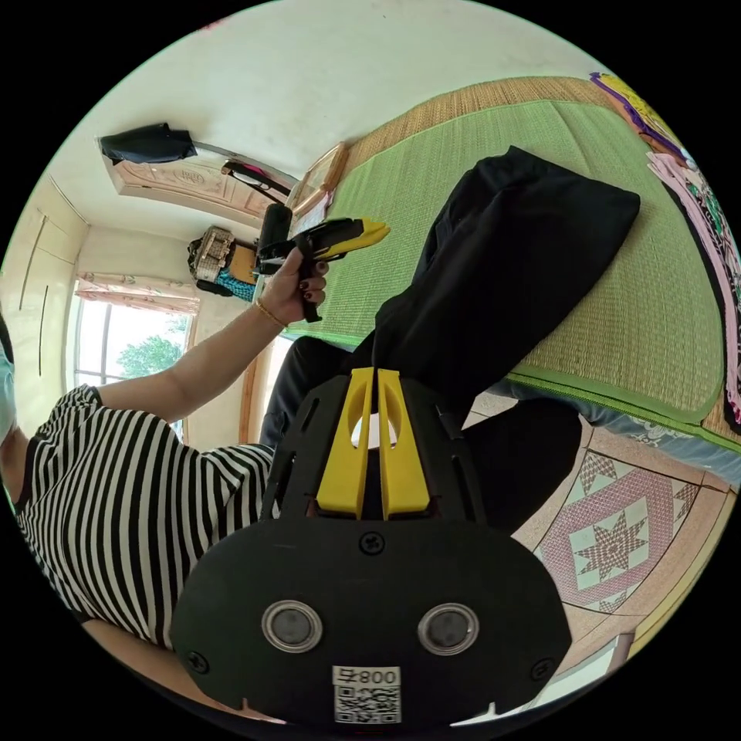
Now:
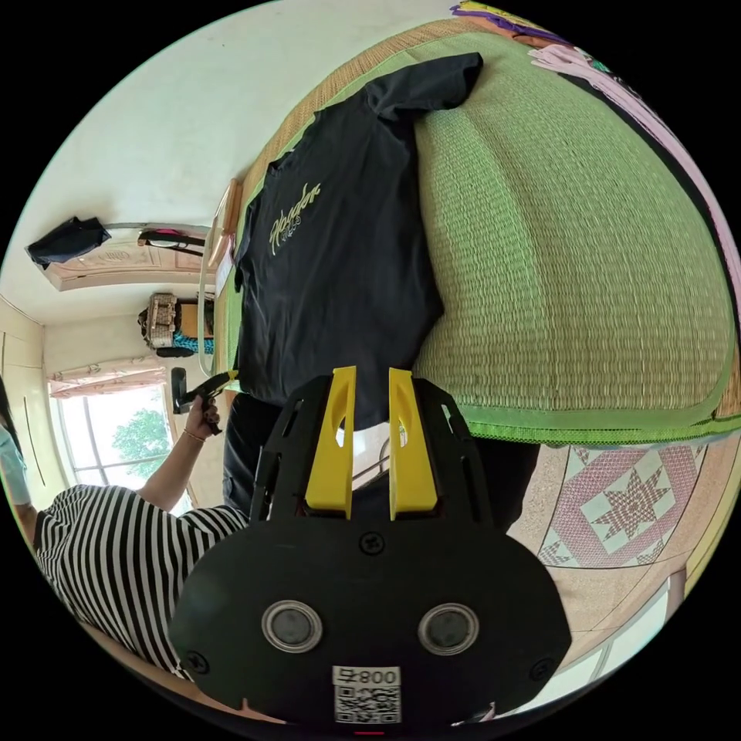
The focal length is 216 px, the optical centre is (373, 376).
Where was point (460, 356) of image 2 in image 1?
[571, 345]
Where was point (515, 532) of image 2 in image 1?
hidden
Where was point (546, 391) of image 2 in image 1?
[617, 376]
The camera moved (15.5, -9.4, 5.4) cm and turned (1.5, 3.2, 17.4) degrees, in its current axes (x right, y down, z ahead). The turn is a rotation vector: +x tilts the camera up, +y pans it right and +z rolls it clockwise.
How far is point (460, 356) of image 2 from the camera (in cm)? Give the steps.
Match in image 1: (571, 345)
Lens distortion: too large to triangulate
Depth by eye: about 17.9 cm
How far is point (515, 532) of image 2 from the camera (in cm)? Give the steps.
Match in image 1: hidden, so can't triangulate
Depth by eye: about 65.3 cm
